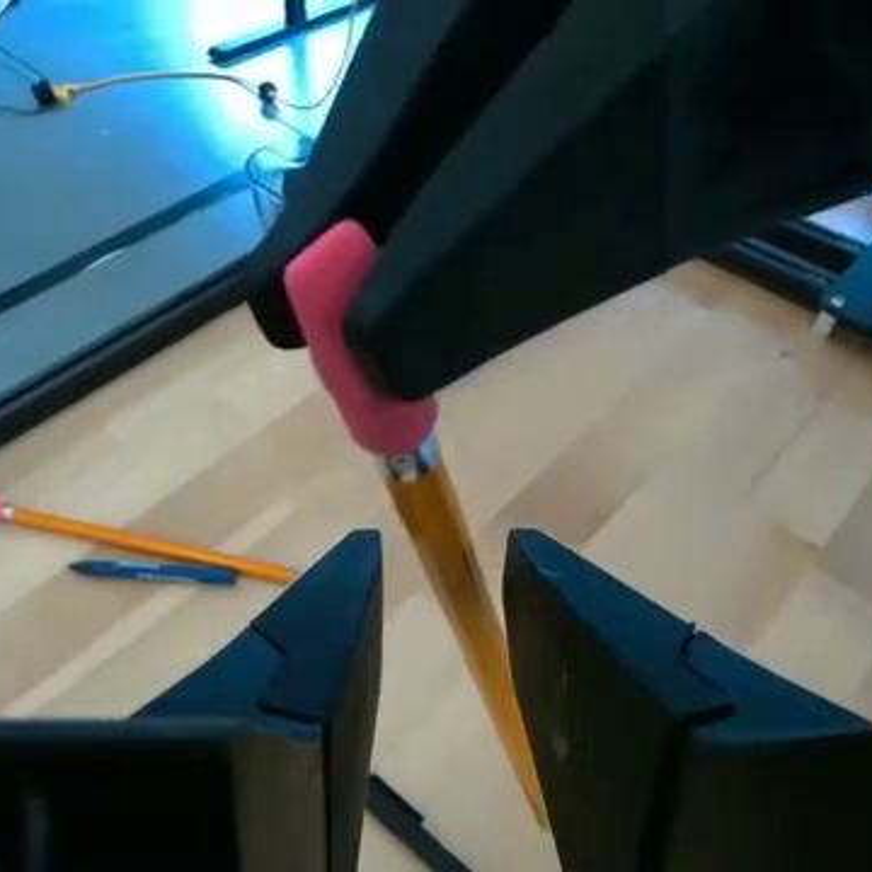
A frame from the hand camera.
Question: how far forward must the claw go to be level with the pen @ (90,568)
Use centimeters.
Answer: 26.5 cm

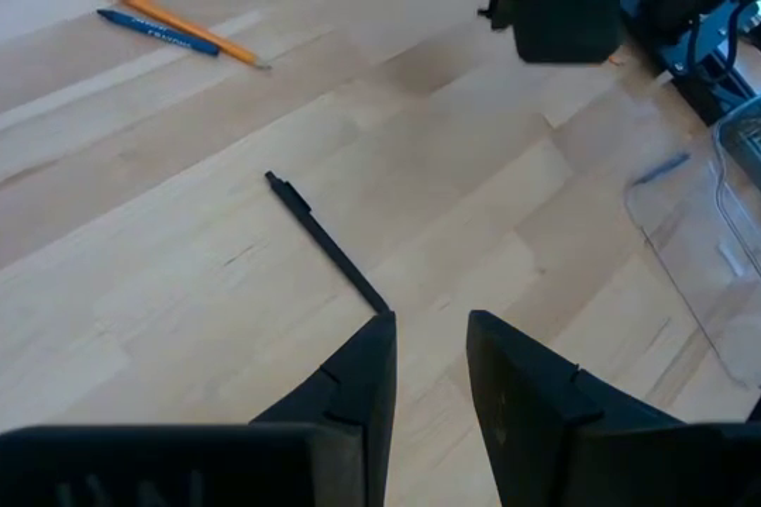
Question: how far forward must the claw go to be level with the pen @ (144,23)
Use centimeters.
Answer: 29.0 cm

